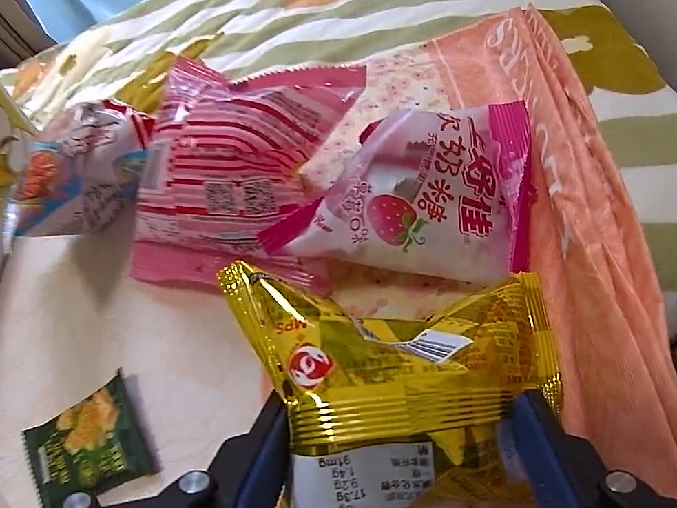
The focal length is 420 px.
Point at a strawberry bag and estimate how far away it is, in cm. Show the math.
Pixel: (424, 207)
Edge pixels: (397, 270), (399, 110)
Size in pixels = √((399 − 397)² + (270 − 110)²) = 160 px
Physical size ≈ 6.3 cm
Distance = focal length × physical size / size in pixels = 420 × 6.3 / 160 = 16.5 cm
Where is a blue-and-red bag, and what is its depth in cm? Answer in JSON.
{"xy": [80, 180], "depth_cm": 16.8}
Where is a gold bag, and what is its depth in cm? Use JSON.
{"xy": [397, 387], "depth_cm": 10.4}
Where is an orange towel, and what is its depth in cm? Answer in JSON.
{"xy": [596, 249], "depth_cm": 13.1}
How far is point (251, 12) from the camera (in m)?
0.667
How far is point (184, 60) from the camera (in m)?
0.180
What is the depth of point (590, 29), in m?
0.502
